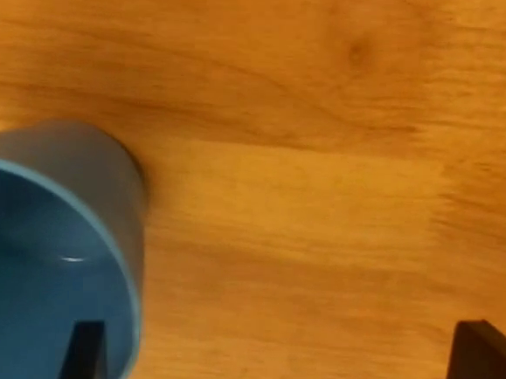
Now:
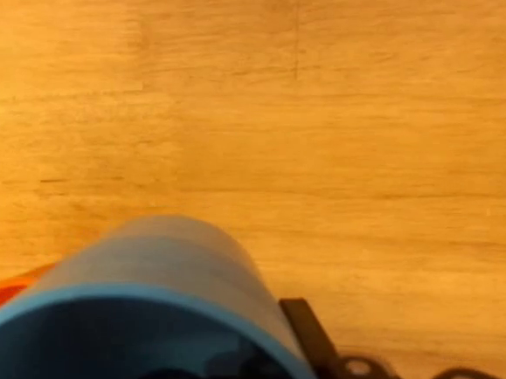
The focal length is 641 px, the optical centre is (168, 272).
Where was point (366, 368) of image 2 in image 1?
on the gripper
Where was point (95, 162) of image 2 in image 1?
out of view
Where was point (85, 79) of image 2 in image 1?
out of view
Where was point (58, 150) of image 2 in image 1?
out of view
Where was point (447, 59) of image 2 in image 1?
out of view
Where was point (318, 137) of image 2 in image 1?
out of view
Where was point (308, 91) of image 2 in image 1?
out of view
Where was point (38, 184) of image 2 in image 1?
out of view
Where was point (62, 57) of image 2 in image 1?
out of view
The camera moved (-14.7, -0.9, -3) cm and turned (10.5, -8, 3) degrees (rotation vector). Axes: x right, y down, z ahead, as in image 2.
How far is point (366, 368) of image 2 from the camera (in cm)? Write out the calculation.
Match in image 1: it moves with the camera, so can't triangulate
Depth by eye ~ 12.8 cm
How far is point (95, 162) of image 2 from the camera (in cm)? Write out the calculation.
Match in image 1: out of view, so can't triangulate
Depth by eye ~ 28.7 cm
